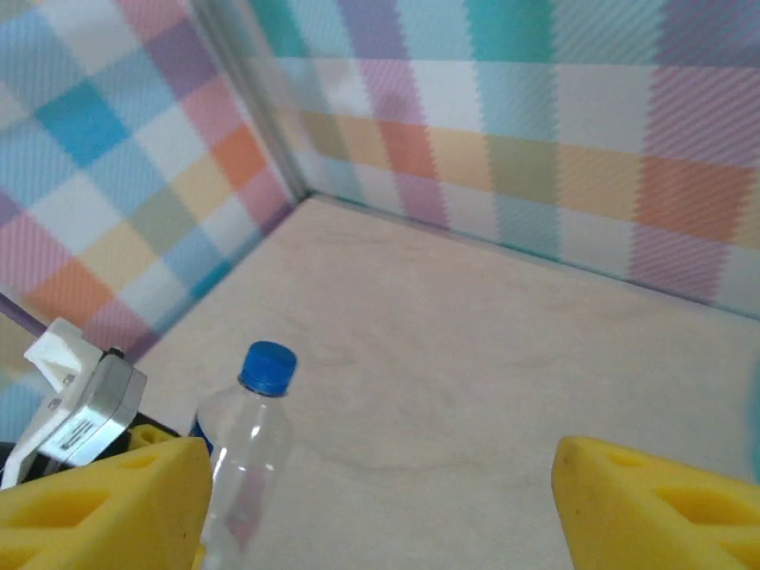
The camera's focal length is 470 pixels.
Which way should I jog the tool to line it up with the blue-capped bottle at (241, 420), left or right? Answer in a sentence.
The lateral correction needed for the blue-capped bottle at (241, 420) is to the left.
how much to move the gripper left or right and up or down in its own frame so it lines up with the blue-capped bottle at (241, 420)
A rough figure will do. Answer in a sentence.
The alignment correction needed for the blue-capped bottle at (241, 420) in the end effector's frame is 8 cm left and 11 cm down.
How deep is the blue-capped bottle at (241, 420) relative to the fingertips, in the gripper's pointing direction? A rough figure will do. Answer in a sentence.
For the fingertips to be even with the blue-capped bottle at (241, 420), the arm must advance 13 cm.
